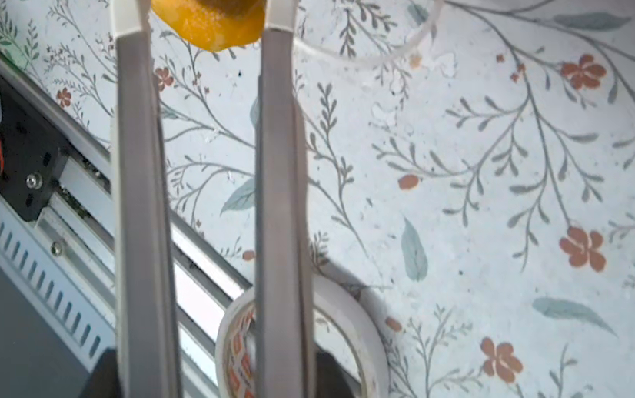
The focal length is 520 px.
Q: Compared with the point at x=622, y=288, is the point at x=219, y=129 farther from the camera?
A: yes
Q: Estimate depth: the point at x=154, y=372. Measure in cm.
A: 7.9 cm
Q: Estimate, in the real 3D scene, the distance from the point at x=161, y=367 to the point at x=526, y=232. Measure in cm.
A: 22.7 cm
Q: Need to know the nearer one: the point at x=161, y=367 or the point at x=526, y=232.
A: the point at x=161, y=367
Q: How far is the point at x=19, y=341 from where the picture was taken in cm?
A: 40.0 cm
